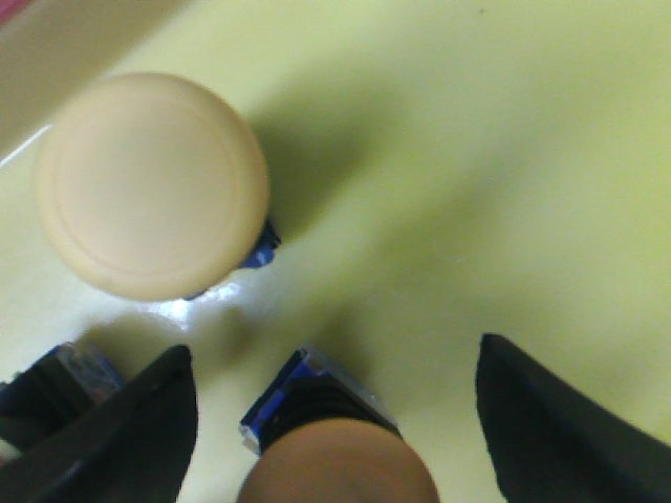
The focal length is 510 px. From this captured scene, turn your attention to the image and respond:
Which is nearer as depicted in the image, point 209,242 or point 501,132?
point 209,242

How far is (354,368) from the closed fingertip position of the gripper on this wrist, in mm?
49

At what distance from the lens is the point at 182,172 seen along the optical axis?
0.280 ft

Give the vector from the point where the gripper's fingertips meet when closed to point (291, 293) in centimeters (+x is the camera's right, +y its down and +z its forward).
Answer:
(-1.6, -1.5, 4.7)

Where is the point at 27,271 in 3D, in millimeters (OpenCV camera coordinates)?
(-92, 10, 157)

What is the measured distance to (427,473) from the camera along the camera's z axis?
0.092 metres

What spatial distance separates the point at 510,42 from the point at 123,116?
0.132 meters

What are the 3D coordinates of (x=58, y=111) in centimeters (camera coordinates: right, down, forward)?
(-8.2, -3.8, 15.6)

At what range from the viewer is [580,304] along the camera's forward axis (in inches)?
6.70

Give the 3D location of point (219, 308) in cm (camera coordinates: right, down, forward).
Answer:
(-3.5, 2.2, 16.2)

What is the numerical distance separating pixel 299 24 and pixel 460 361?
11.9 centimetres

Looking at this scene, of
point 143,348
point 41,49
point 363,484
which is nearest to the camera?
point 363,484

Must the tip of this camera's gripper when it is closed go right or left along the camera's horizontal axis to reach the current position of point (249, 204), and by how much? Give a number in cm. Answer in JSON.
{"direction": "left", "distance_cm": 1.7}

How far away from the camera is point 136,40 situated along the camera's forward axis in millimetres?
158

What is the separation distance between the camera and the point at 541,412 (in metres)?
0.085

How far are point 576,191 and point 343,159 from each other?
0.077 meters

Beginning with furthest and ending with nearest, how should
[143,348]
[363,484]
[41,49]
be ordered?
1. [143,348]
2. [41,49]
3. [363,484]

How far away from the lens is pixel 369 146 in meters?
0.166

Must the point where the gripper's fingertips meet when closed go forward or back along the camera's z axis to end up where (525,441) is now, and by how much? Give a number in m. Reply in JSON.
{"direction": "back", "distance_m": 0.025}

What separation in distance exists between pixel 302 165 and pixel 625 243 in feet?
0.358

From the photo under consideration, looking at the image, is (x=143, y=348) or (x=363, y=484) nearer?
(x=363, y=484)

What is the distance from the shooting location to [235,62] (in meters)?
0.162

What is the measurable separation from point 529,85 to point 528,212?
0.041 m

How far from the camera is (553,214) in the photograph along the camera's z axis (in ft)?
0.557

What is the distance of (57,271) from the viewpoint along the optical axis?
15.8 cm

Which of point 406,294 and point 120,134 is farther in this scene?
point 406,294

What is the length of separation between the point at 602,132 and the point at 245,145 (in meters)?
0.135
